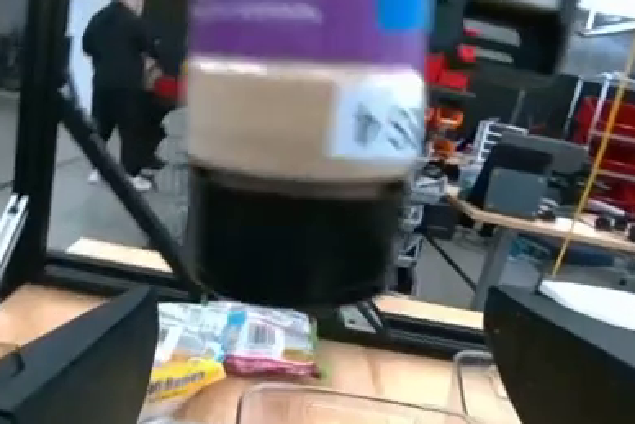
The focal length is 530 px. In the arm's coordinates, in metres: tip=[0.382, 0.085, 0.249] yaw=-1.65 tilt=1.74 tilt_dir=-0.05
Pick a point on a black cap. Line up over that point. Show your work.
Black cap: pixel (292, 238)
Spot straight below the gripper: below the image
Error right in the image: about -0.010 m
Error up in the image: about -0.022 m, after correcting for the viewing angle (in raw pixels, the point is above the landing spot)
Image right, in the arm's axes = (cos(yaw), sin(yaw)) = (cos(-1.65), sin(-1.65)) = (-0.079, -0.997)
Image up, in the arm's axes = (-sin(yaw), cos(yaw)) = (0.997, -0.079)
Move = error right * image right + error up * image up = -0.010 * (-0.079, -0.997) + (-0.022) * (0.997, -0.079) = (-0.021, 0.012) m
Goal = tip + move = (0.382, 0.085) + (-0.021, 0.012) = (0.361, 0.097) m
Distance to move = sqrt((-0.021)^2 + 0.012^2) = 0.024 m
Lined up before moving (within 0.02 m)? 0.024 >= 0.02, so no
